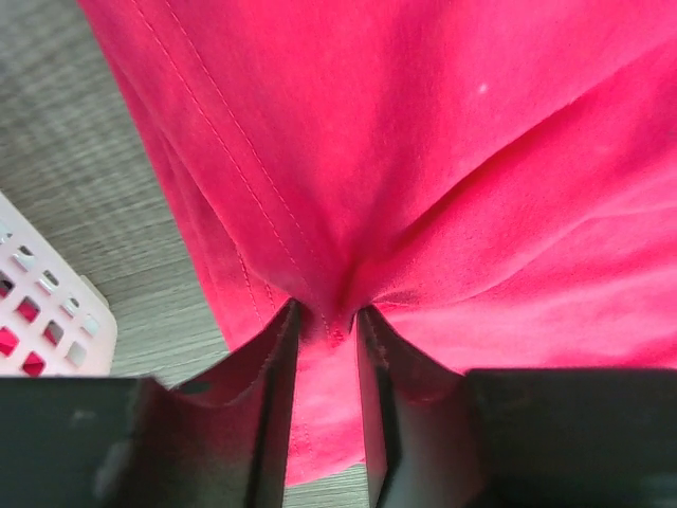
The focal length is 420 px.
fingertip distance (the basket seen at (x=57, y=325)): 8.9 centimeters
